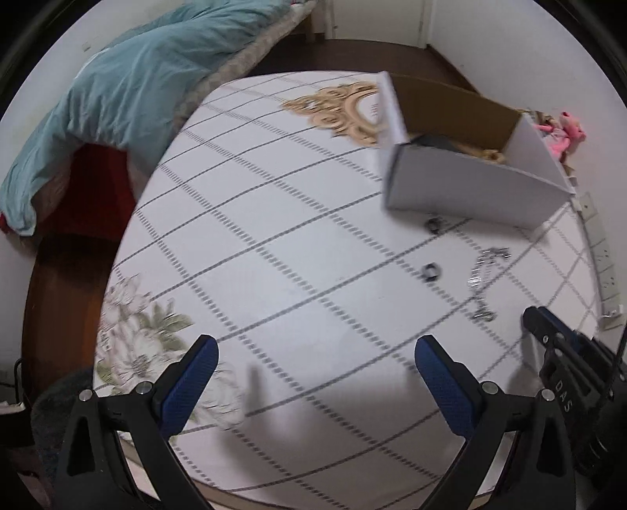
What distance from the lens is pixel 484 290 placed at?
0.158 m

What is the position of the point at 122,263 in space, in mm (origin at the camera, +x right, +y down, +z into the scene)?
(-198, -3, 188)

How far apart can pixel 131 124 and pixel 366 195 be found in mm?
303

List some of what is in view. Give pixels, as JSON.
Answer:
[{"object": "teal duvet", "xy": [129, 81]}]

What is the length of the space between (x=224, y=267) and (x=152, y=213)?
0.393 feet

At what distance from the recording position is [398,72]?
3.618 feet

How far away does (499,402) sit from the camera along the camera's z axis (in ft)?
0.173

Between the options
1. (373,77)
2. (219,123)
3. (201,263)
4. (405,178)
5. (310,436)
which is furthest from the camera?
(373,77)

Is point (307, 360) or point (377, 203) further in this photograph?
point (377, 203)

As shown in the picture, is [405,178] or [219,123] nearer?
[405,178]

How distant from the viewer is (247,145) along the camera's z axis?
0.231 meters

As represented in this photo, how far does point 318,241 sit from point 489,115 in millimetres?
240

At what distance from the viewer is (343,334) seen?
15.5 centimetres

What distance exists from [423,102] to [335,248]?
7.17 inches

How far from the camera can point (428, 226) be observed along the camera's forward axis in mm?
181

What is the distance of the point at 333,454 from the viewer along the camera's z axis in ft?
0.407

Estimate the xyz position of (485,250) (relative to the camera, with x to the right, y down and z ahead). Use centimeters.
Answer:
(14.7, -1.4, 17.0)

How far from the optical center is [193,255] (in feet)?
0.606
